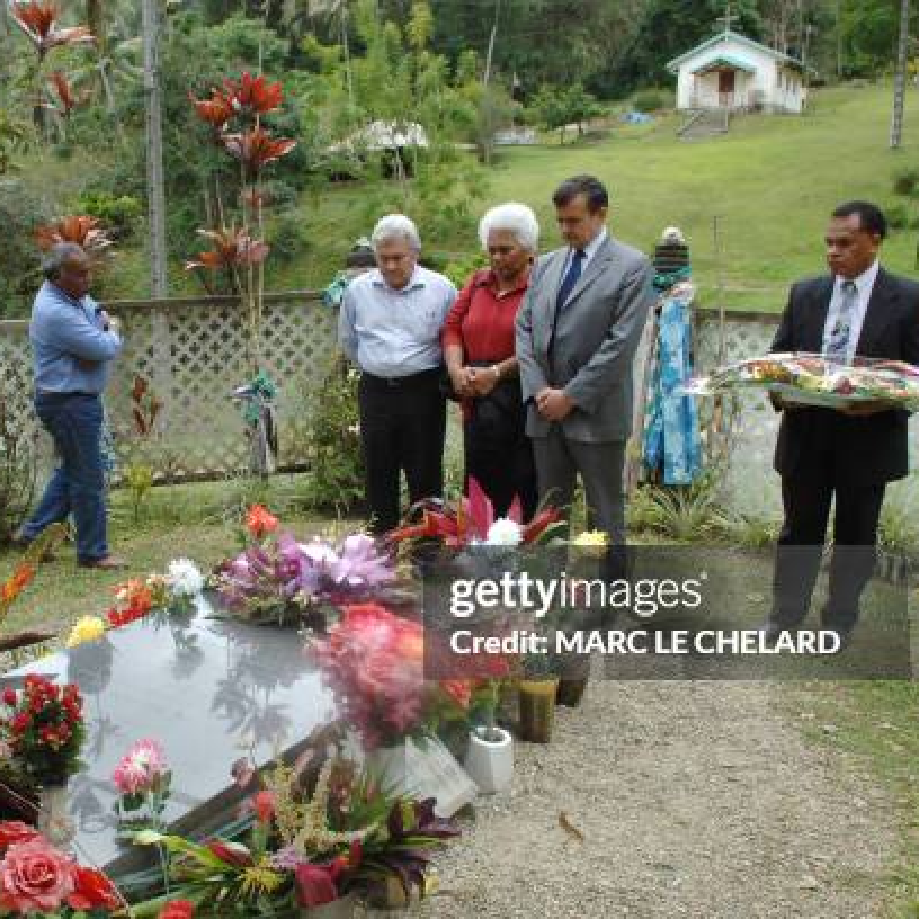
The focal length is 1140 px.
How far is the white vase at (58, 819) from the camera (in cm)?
234.0
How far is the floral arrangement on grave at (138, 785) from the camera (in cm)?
235.5
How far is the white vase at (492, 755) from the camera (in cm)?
334.6
